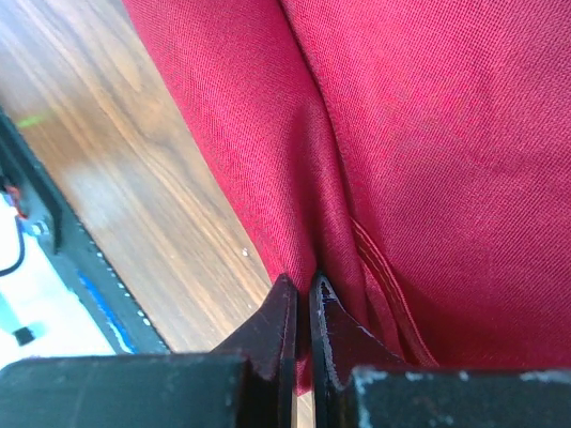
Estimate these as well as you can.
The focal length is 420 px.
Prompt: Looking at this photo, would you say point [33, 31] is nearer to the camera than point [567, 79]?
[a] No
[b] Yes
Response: a

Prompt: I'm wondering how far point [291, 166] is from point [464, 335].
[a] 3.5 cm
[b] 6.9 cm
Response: b

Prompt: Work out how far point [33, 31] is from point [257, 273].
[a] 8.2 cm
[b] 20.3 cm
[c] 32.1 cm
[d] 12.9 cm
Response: b

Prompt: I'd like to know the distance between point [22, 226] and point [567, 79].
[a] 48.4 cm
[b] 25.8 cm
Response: a

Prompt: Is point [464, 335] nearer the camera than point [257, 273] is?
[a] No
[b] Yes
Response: b

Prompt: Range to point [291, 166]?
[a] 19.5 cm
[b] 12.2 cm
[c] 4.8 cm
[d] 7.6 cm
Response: b

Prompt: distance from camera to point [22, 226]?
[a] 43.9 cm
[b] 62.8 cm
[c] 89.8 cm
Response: a

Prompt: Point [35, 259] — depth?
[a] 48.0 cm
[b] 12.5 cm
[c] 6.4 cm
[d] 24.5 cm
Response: a

